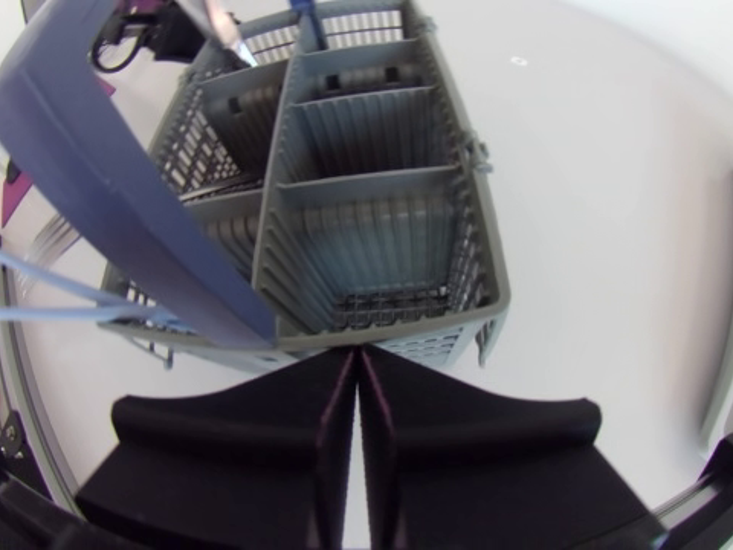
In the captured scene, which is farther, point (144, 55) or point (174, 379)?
point (144, 55)

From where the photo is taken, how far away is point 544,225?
22.4 cm

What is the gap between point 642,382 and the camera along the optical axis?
16.8 cm

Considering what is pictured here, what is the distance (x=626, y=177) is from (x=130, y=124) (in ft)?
1.933

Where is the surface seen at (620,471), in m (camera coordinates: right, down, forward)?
(0.160, 0.127, 0.149)

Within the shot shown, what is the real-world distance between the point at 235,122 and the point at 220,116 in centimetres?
1.1

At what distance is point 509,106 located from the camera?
0.905 ft

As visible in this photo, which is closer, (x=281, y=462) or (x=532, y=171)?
(x=281, y=462)

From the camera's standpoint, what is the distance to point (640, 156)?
0.235 meters

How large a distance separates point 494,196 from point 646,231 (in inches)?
5.30

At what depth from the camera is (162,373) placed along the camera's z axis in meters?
0.221

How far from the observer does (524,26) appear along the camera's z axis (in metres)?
0.337

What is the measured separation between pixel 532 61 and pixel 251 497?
1.394ft

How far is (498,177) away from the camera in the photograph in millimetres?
245

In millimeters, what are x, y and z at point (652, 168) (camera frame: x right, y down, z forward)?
(265, -93, 228)

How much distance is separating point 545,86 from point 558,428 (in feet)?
1.178

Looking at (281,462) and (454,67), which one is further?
(454,67)

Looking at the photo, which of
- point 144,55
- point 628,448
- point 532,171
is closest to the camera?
point 628,448

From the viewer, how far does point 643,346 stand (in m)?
0.177

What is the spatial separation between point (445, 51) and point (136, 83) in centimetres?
50.4

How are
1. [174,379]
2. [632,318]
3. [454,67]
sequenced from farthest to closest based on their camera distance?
1. [454,67]
2. [174,379]
3. [632,318]

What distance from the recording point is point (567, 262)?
211 mm

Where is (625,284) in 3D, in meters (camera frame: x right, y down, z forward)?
(0.183, 0.010, 0.196)
